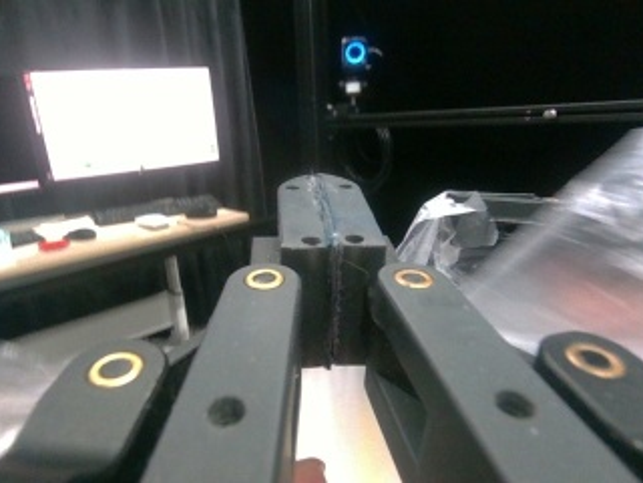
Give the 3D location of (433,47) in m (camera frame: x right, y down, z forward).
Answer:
(0.325, -0.570, 1.303)

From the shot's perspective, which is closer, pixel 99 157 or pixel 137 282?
pixel 99 157

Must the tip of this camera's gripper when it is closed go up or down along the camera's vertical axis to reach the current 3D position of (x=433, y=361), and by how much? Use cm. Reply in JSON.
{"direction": "down", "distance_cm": 2.1}

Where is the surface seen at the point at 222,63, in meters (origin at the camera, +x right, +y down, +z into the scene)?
(-0.442, -0.785, 1.896)

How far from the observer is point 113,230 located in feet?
4.166

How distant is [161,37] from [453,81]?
1220mm

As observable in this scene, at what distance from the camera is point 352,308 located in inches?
3.56

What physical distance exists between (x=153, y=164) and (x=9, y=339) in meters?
0.774

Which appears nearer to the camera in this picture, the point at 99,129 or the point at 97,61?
the point at 99,129

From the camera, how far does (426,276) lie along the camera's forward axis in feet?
0.269

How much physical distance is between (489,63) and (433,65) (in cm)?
16.0

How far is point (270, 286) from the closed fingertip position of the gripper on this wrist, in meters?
0.035

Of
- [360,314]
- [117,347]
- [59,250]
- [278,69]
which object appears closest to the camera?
[117,347]

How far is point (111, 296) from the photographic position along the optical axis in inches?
64.83

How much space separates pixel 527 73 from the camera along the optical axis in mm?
1175

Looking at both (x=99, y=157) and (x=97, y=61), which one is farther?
(x=97, y=61)

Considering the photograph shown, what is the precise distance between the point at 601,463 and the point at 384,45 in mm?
1494

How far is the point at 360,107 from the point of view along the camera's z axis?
4.816 ft

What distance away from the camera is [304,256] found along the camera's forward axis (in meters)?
0.087

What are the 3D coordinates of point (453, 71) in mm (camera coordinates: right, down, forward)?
(378, -491, 1287)

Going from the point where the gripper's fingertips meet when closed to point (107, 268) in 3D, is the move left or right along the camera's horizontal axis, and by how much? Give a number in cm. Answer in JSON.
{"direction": "left", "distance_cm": 51.9}

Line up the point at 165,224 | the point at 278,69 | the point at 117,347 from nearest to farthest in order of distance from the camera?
the point at 117,347 → the point at 165,224 → the point at 278,69

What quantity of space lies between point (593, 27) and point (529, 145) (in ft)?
0.970

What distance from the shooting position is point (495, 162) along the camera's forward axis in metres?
1.252

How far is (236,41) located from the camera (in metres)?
1.899

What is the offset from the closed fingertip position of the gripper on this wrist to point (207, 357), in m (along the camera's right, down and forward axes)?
(-0.013, 0.020, -0.050)

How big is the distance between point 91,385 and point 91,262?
3.560 feet
